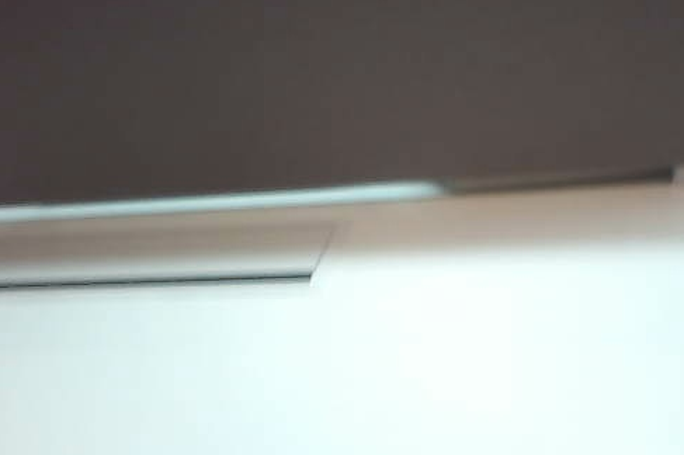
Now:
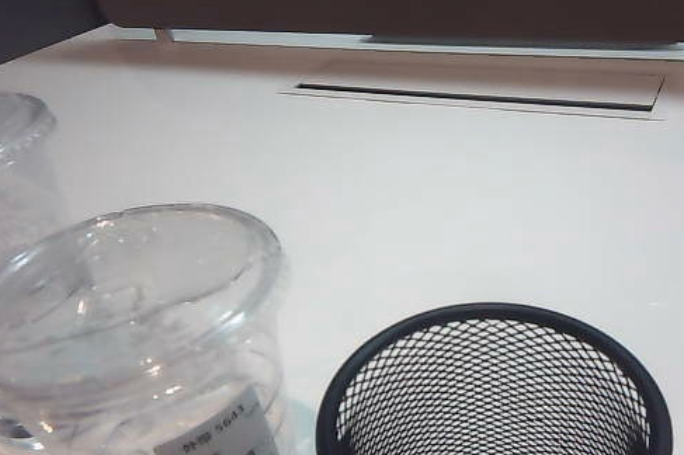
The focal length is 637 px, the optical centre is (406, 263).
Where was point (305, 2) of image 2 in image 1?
out of view
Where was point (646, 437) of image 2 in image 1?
out of view
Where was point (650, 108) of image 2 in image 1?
[311, 274]
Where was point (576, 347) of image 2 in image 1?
out of view
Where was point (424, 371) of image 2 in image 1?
out of view
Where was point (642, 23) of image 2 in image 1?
[304, 172]
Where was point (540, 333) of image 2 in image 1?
out of view
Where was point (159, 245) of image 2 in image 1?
out of view
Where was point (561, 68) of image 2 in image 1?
[235, 225]
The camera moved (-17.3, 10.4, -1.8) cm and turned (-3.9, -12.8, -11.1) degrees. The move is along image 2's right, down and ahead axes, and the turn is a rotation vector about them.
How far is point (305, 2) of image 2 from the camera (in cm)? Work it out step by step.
Match in image 1: out of view, so can't triangulate
Depth ≈ 78.6 cm
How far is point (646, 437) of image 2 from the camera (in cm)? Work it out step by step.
Match in image 1: out of view, so can't triangulate
Depth ≈ 16.3 cm
